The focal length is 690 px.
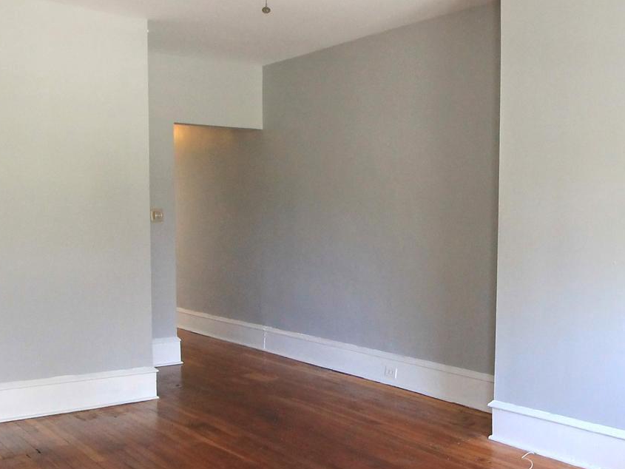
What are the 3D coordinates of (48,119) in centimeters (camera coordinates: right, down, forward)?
(-178, -77, 488)

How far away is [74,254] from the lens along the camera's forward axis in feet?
16.4

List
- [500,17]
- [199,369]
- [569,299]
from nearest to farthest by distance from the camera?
[569,299], [500,17], [199,369]

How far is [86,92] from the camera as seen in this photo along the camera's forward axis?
505 centimetres

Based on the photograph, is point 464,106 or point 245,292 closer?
point 464,106

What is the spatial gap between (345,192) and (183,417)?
2342 mm

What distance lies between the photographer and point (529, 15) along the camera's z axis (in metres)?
3.89

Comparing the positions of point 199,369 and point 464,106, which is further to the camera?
point 199,369

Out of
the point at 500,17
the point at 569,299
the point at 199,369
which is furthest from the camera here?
the point at 199,369

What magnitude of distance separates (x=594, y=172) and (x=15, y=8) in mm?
3785

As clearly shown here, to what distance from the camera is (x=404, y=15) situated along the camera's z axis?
5078mm

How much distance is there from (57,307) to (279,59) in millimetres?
3114

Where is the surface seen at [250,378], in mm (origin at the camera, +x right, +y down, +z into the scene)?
(-508, 1223, 5794)

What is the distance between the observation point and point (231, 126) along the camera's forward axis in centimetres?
680

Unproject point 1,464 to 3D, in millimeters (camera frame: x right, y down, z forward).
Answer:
(-1691, 1269, 3831)

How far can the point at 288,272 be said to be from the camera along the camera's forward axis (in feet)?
21.6

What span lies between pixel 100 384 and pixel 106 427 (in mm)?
585

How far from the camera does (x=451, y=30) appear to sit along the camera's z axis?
16.4ft

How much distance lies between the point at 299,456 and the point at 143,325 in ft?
6.22

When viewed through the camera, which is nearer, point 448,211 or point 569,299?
point 569,299

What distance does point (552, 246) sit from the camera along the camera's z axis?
3.76m

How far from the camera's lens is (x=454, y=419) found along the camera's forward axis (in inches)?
179

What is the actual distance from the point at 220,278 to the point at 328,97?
2.49 m
